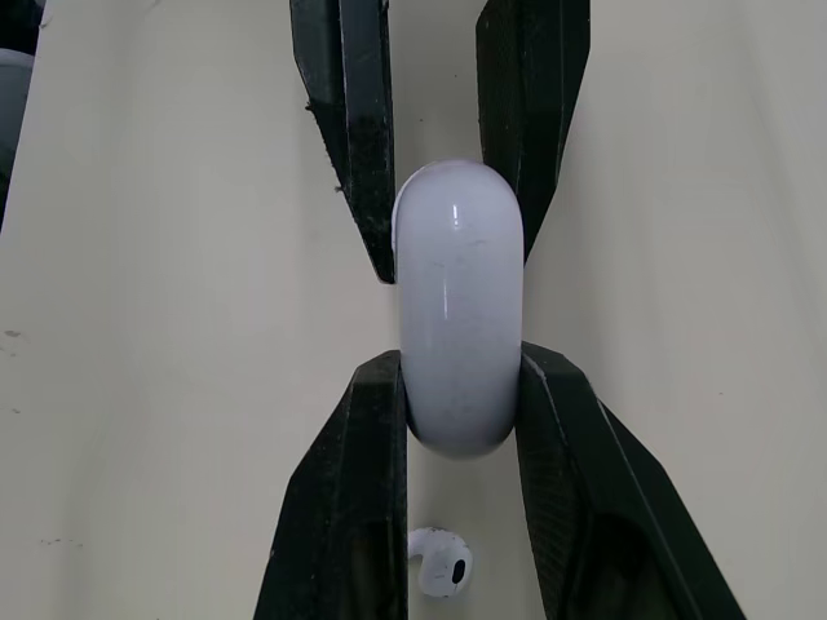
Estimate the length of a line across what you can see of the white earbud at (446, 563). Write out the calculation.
Physical size ≈ 1.4 cm
Edge pixels: (421, 563), (472, 563)
Size in the image = 472 − 421 = 51 px
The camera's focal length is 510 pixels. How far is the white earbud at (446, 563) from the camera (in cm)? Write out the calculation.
Distance = focal length × physical size / size in the image = 510 × 1.4 / 51 = 14.0 cm
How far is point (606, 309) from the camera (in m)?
0.170
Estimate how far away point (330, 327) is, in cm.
16.4
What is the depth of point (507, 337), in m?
0.080
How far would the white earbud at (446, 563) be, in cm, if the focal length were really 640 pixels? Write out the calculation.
Distance = focal length × physical size / size in the image = 640 × 1.4 / 51 = 17.6 cm
